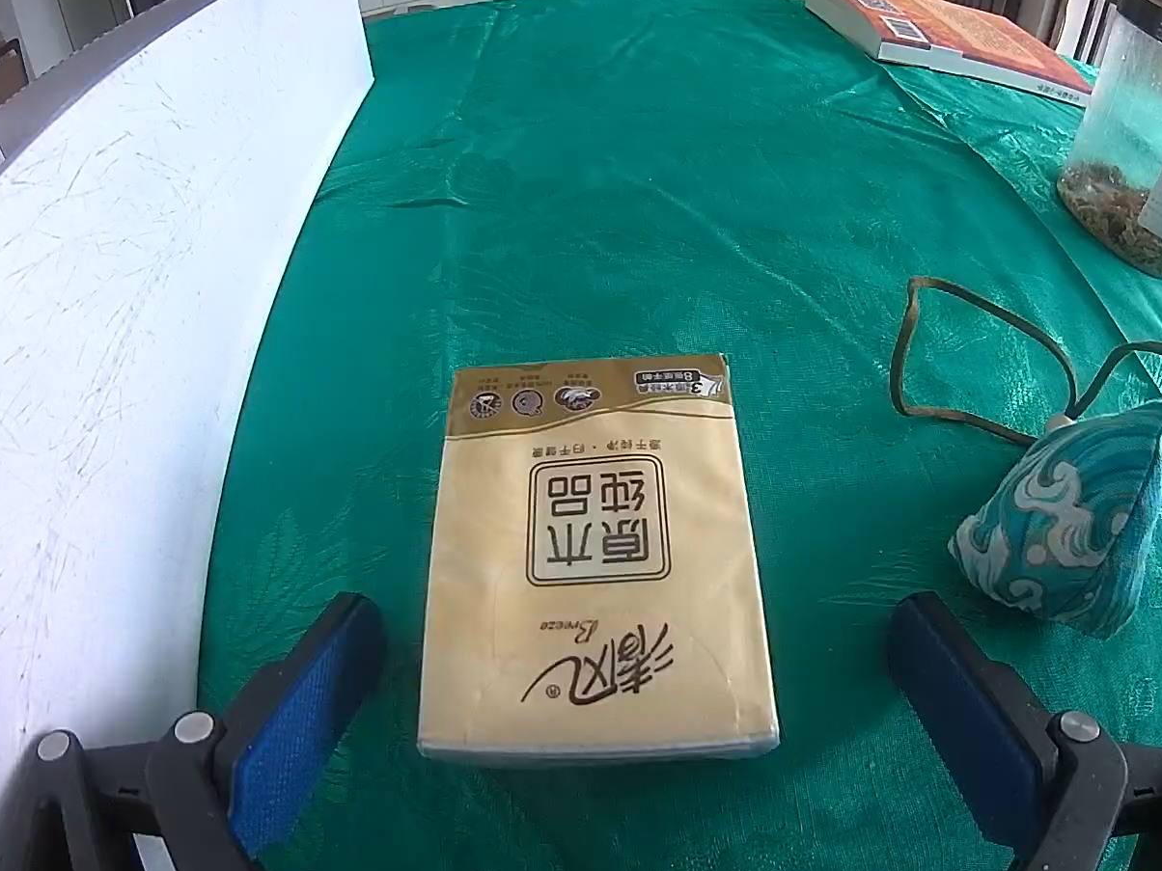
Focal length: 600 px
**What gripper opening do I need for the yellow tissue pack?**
5.2 centimetres

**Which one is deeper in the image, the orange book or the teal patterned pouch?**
the orange book

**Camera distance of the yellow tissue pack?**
9.1 centimetres

